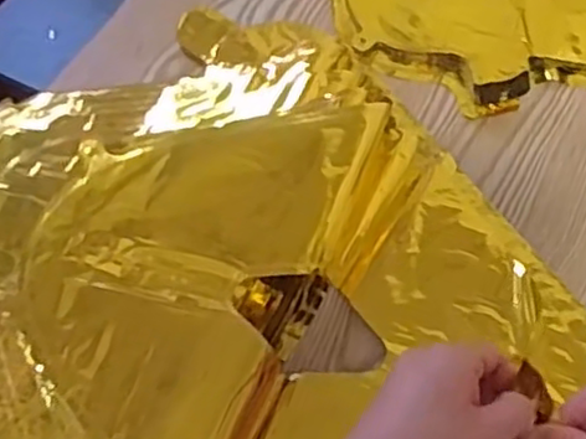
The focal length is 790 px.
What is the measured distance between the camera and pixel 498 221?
0.496m

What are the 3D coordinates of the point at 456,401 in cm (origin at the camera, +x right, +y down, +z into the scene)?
(8.0, 8.9, 37.9)

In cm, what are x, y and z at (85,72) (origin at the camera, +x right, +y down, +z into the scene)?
(-14.7, -10.6, 62.2)

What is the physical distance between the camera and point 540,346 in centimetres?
44.6

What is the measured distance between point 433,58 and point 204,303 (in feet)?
0.801

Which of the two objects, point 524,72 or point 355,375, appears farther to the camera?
point 524,72

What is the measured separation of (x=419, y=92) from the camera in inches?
21.96

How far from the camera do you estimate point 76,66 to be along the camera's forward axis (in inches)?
24.59

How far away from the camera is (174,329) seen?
0.465 metres

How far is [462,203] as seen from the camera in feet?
1.656

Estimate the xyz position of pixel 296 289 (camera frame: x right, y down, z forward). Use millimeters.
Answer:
(3, 43, 491)

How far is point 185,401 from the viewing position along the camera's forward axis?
450 millimetres

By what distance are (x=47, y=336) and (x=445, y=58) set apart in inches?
12.48

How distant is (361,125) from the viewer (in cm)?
51.2

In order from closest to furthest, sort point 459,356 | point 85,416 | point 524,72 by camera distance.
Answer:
point 459,356 → point 85,416 → point 524,72

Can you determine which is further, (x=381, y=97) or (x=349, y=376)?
(x=381, y=97)

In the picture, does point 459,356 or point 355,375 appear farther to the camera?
point 355,375

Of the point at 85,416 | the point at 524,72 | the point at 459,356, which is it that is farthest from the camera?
the point at 524,72

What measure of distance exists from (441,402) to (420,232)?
0.146m

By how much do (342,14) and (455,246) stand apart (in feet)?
0.705

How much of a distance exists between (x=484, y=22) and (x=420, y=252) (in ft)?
0.621

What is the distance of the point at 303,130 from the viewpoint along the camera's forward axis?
19.95 inches

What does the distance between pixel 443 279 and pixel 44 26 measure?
390mm
